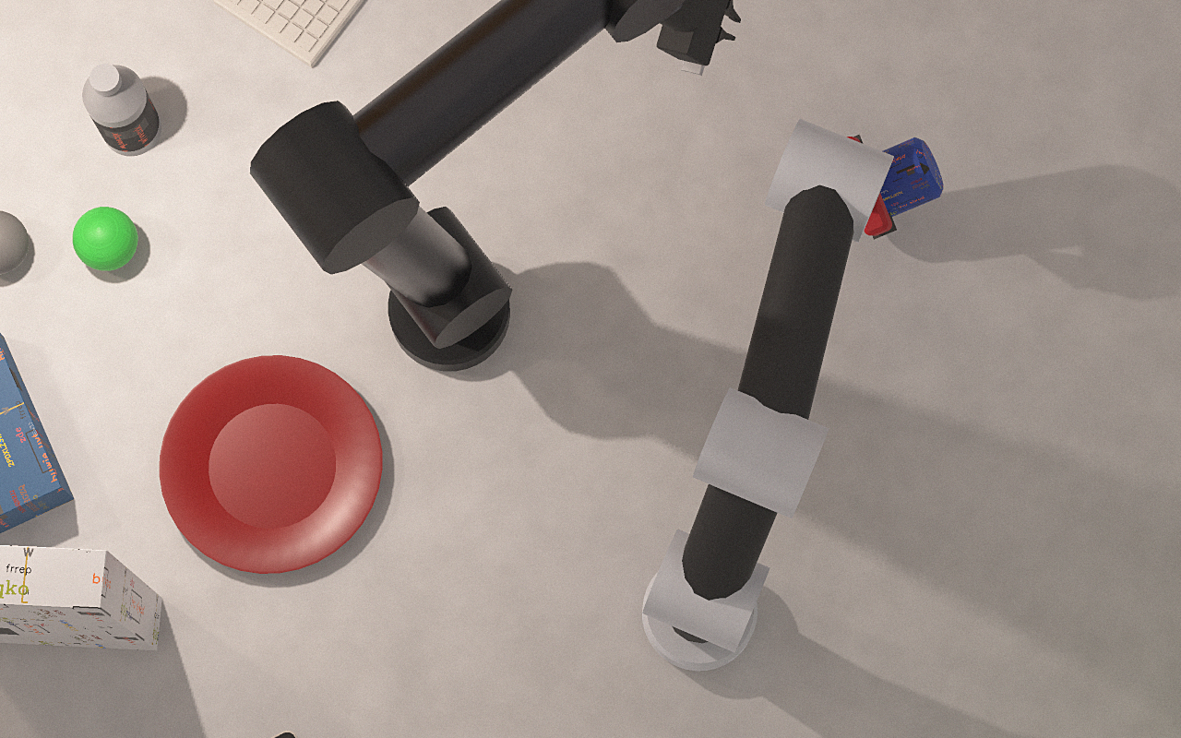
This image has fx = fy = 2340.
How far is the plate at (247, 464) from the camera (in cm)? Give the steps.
True size ≈ 22.6 cm
Edge pixels: (160, 464), (381, 464)
Size in the image = 381 − 160 = 221 px
Depth = focal length × true size ÷ size in the image = 2340 × 22.6 ÷ 221 = 239.3 cm
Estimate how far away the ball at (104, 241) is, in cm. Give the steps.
True size ≈ 6.5 cm
Edge pixels: (101, 270), (108, 207)
Size in the image = √((108 − 101)² + (270 − 207)²) = 63 px
Depth = focal length × true size ÷ size in the image = 2340 × 6.5 ÷ 63 = 241.4 cm
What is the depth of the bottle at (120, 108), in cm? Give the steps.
True size ≈ 6.0 cm
Edge pixels: (95, 123), (146, 94)
Size in the image = √((146 − 95)² + (123 − 94)²) = 59 px
Depth = focal length × true size ÷ size in the image = 2340 × 6.0 ÷ 59 = 238.0 cm
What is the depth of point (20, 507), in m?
2.332
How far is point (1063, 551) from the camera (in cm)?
238.0
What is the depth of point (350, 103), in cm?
249.8
